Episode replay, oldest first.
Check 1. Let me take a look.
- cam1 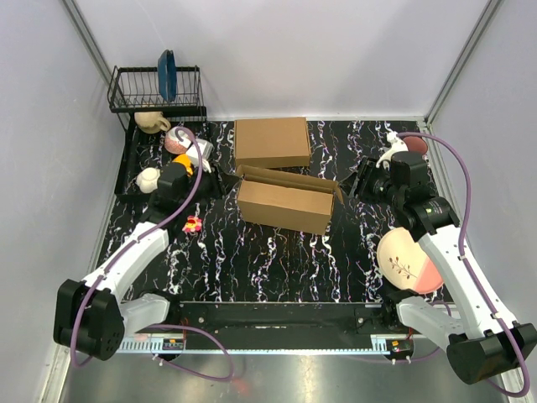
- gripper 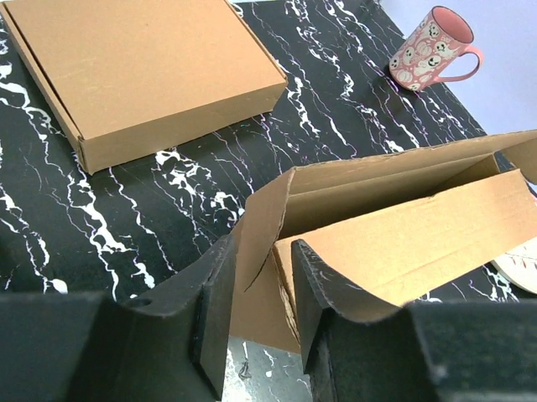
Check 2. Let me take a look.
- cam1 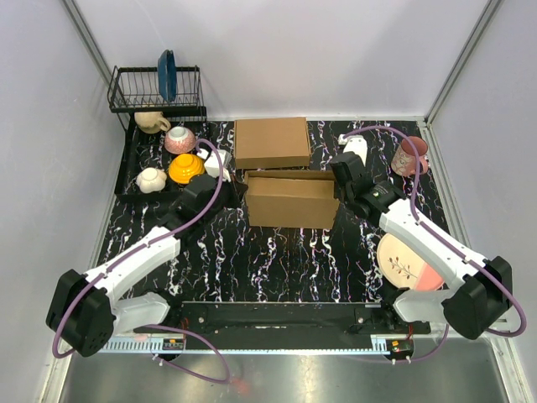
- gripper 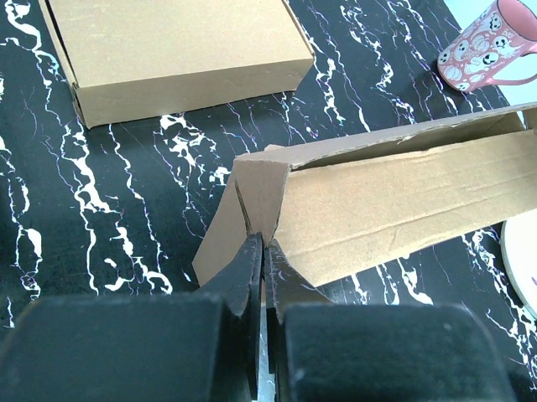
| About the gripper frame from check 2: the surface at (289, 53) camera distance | 0.37 m. |
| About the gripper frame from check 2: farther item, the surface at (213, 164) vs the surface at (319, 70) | The surface at (319, 70). |
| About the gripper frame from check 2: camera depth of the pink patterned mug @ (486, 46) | 0.48 m. |
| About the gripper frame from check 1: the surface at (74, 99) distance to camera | 0.31 m. |
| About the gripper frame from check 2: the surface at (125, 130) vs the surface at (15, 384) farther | The surface at (125, 130). |
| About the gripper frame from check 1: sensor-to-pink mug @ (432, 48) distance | 0.54 m. |
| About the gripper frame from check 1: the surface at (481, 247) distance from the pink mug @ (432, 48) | 0.44 m. |
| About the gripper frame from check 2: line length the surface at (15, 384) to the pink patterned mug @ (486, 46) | 0.62 m. |
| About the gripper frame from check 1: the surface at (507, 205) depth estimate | 0.26 m. |
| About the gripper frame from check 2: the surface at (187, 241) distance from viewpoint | 0.32 m. |
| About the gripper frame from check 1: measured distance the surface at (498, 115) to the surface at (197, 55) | 0.63 m. |
